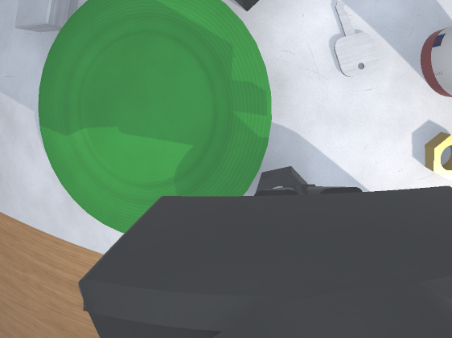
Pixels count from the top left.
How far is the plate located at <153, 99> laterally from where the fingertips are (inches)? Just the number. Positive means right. -3.5
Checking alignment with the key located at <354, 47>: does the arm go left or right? right
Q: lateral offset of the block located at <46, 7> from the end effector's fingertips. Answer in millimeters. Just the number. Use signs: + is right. -158
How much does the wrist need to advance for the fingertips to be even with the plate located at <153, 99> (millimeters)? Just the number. 35
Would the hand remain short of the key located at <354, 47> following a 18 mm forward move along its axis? yep
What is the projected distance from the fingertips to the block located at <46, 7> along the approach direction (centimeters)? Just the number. 1.0
